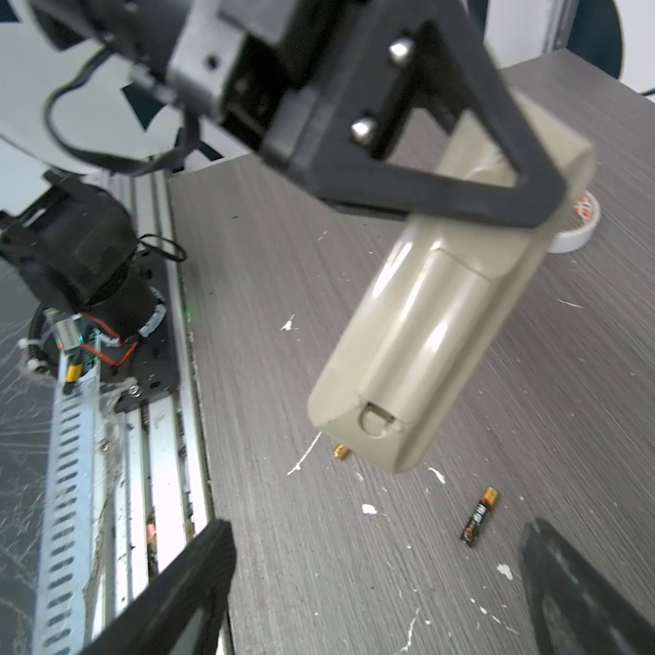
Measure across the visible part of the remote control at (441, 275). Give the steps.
Physical size ≈ 4.7 cm
Opposite edges: (394, 246), (507, 316)
Size in pixels = √((507 - 394)² + (316 - 246)²) = 133 px
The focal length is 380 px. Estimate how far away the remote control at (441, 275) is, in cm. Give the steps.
Distance from the camera = focal length × physical size / size in pixels = 380 × 4.7 / 133 = 13.4 cm
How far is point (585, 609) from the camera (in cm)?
6.6
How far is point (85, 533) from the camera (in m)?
0.304
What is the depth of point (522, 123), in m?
0.115
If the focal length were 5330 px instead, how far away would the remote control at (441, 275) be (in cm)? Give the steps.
Distance from the camera = focal length × physical size / size in pixels = 5330 × 4.7 / 133 = 188.4 cm
